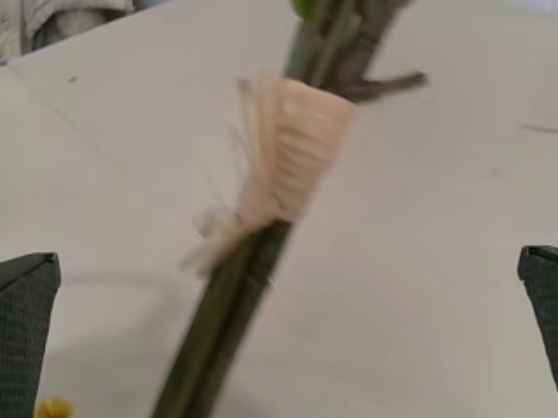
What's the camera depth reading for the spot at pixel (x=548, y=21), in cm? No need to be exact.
62 centimetres

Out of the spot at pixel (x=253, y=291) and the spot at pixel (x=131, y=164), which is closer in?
the spot at pixel (x=253, y=291)

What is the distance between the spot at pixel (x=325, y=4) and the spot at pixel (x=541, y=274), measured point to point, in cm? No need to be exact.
6 centimetres

